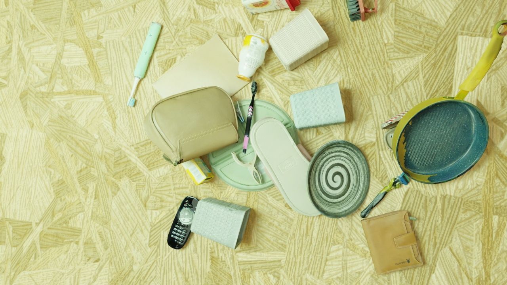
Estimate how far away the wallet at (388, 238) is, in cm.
83.9
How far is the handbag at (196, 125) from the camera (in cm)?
80.9
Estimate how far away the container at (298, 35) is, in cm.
85.0
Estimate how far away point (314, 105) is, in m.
0.795
